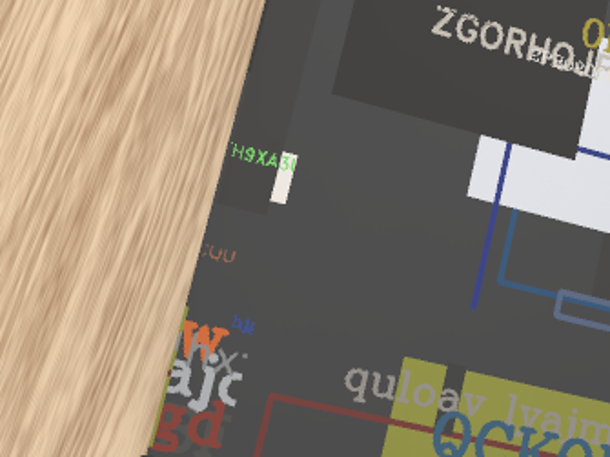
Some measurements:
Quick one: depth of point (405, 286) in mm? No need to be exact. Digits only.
188

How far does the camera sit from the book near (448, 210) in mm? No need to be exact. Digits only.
190

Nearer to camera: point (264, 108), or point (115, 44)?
point (264, 108)

